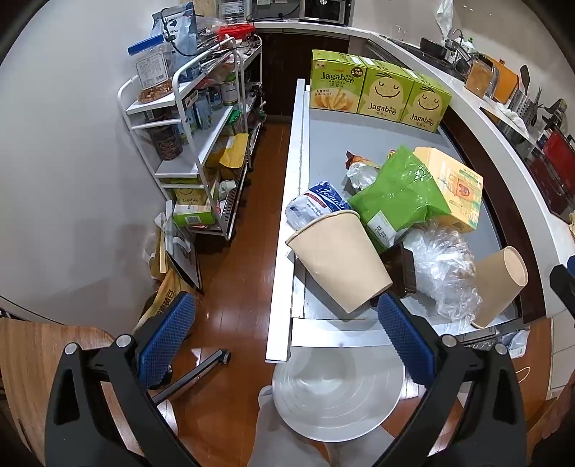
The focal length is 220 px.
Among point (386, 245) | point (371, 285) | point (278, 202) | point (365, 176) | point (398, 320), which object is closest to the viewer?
point (398, 320)

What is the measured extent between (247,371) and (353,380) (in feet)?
1.50

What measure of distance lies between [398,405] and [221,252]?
1.12 m

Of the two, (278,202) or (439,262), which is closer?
(439,262)

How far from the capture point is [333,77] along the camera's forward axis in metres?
0.34

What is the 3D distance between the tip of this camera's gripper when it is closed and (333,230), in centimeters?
9.5

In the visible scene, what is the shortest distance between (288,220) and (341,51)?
1.39 m

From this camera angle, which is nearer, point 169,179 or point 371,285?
point 371,285

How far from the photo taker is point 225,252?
102.8cm

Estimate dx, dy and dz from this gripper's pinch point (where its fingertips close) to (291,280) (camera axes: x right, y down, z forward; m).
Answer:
(0.006, 0.009, 0.080)

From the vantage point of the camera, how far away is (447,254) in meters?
0.19

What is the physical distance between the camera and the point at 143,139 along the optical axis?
530 millimetres

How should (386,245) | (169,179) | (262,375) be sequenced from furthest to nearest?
(262,375) > (169,179) > (386,245)

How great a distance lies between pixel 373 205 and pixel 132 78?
0.66 meters

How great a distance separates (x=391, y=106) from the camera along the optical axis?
37.4cm

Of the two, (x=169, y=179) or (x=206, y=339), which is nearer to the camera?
(x=169, y=179)

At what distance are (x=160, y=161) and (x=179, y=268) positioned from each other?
384 millimetres

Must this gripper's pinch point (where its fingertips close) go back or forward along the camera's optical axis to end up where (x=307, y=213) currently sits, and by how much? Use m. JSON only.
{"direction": "forward", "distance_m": 0.092}

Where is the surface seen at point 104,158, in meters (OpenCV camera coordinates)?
(-0.455, -0.192, 0.391)

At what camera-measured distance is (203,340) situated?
0.82 meters

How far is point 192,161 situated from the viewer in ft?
2.10

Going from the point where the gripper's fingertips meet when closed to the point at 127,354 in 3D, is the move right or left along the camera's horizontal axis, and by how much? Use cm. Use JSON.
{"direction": "left", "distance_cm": 5.5}

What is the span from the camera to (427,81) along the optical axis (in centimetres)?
31.8

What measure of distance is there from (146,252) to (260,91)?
108.9 centimetres

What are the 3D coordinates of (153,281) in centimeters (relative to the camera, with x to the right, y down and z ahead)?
(-47.1, 16.5, 67.5)

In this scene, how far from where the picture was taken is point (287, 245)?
0.678 feet

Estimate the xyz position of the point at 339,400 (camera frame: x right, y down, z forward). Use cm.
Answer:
(15.0, 45.5, 46.9)
